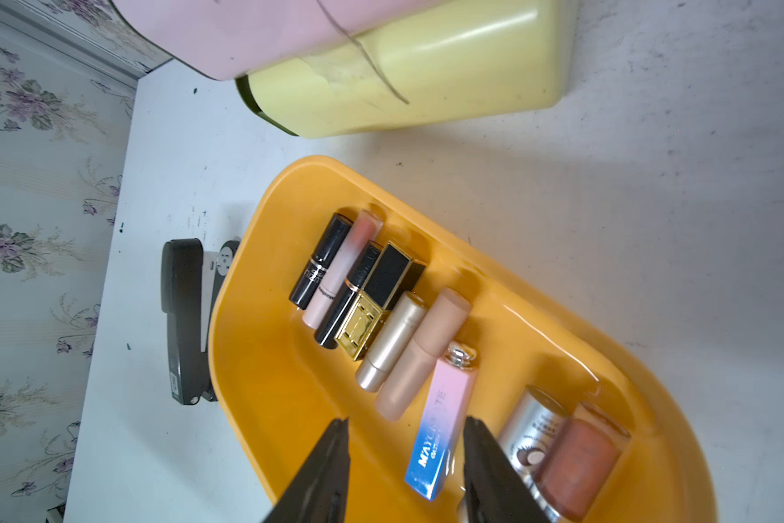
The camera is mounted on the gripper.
| the pink-to-blue lipstick @ x=441, y=415 from gripper fingertips | 8 cm |
| hand lateral shift for the orange-yellow storage box @ x=271, y=361 | 10 cm to the left |
| the black stapler @ x=182, y=323 offset from gripper (L/R) | 20 cm to the left |
| the orange-yellow storage box @ x=271, y=361 offset from the fingertips along pointing direction | 12 cm |
